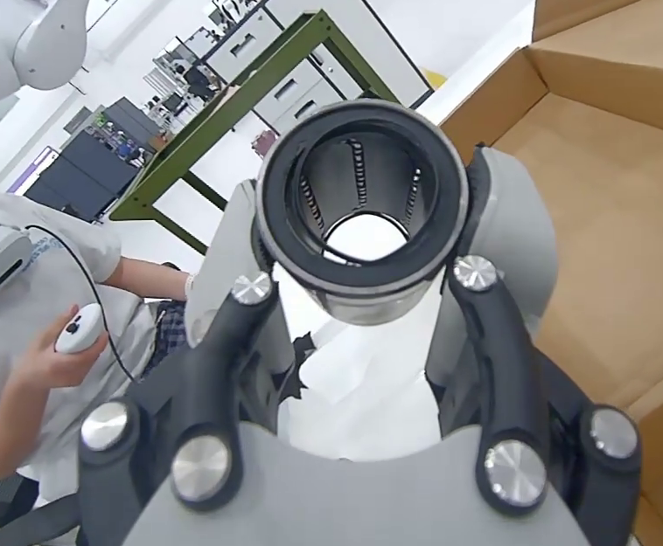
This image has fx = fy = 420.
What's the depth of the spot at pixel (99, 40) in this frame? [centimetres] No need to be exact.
roughly 553 centimetres
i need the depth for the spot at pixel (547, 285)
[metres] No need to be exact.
roughly 0.09 metres
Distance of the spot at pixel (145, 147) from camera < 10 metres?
yes
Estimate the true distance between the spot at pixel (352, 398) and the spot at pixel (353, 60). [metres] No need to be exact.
roughly 0.80 metres
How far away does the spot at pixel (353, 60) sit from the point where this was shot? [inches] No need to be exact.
roughly 36 inches
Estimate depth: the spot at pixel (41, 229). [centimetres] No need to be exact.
roughly 77 centimetres
